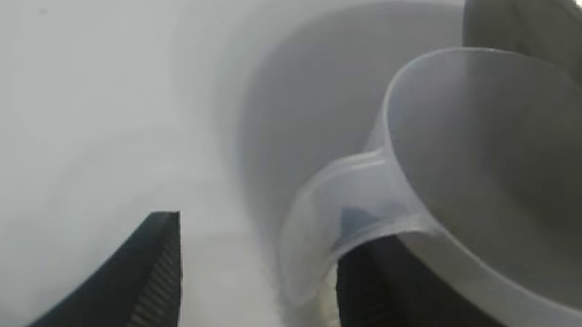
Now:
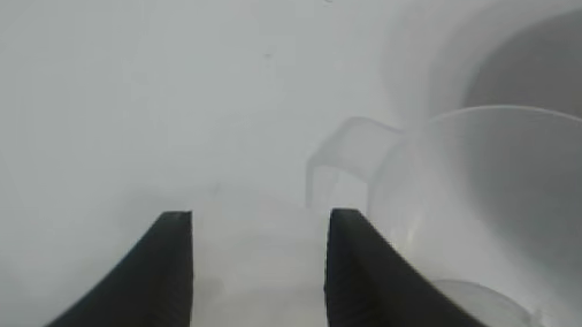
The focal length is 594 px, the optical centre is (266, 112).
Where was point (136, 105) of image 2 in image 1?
out of view
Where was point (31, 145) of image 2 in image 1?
out of view
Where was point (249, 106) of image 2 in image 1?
[6, 73]
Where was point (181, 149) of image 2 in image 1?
out of view
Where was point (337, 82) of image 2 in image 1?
[119, 54]
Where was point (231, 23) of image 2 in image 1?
out of view
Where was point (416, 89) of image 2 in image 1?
[206, 70]
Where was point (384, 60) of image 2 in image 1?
[177, 35]
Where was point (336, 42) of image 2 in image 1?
[127, 10]
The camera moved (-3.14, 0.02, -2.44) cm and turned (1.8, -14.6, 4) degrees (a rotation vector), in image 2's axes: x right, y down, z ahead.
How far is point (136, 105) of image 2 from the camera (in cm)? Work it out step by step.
Same point in image 1: out of view, so can't triangulate
Depth ≈ 27.8 cm
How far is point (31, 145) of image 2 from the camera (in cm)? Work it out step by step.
Same point in image 1: out of view, so can't triangulate
Depth ≈ 26.3 cm
